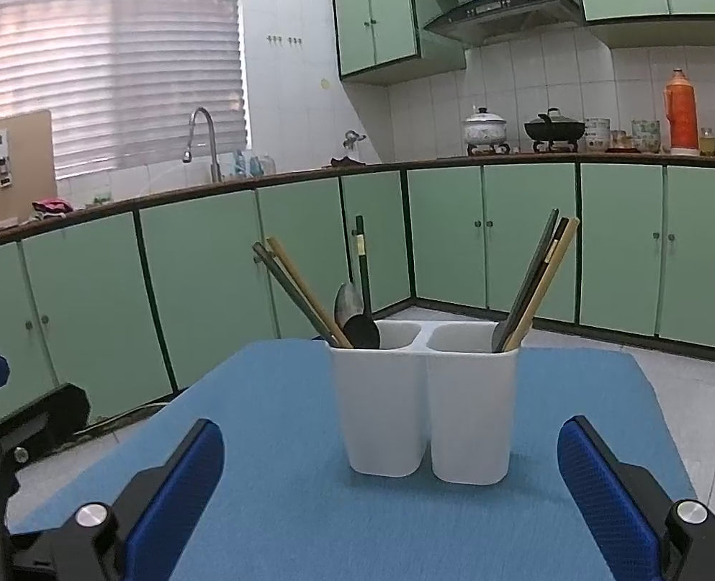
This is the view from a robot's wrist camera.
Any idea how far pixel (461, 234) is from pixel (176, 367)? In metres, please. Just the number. 1.43
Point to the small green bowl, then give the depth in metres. Not in this picture
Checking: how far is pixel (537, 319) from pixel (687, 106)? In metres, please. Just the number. 1.17
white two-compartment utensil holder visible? Yes
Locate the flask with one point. (682, 111)
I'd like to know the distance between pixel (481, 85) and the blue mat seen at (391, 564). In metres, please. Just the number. 2.63
